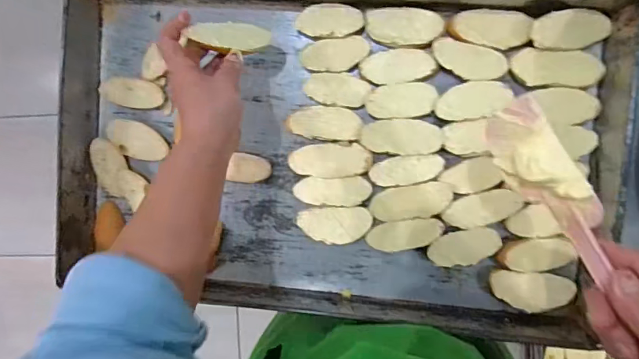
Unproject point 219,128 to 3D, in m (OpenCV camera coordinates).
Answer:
(-0.089, -0.045, 0.394)

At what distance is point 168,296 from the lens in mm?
313

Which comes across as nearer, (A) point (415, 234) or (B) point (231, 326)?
(A) point (415, 234)

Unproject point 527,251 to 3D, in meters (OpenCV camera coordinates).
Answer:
(0.238, 0.083, 0.514)

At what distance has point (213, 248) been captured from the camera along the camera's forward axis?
564mm

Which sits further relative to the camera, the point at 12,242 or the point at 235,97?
the point at 12,242

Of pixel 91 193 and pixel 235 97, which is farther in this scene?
pixel 91 193

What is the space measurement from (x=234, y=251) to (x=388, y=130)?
24.3cm

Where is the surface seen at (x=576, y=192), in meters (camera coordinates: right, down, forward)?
(0.162, 0.008, 0.282)

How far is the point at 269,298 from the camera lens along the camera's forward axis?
0.528 metres

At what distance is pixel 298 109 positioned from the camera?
1.739ft

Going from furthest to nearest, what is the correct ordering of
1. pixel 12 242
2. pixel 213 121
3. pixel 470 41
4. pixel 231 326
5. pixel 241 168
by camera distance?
pixel 12 242, pixel 231 326, pixel 241 168, pixel 470 41, pixel 213 121

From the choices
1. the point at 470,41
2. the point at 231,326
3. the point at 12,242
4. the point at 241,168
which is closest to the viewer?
the point at 470,41

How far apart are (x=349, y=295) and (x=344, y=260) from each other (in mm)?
43

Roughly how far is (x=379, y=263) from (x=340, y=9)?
1.013ft

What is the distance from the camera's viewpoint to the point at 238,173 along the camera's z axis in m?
0.545

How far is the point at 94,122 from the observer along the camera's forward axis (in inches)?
22.33

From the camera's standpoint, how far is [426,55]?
501 mm

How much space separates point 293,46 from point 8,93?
4.264 feet

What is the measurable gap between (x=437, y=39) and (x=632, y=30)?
0.190m

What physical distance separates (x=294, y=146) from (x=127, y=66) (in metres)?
0.238

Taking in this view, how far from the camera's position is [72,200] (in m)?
0.539

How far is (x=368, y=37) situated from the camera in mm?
511
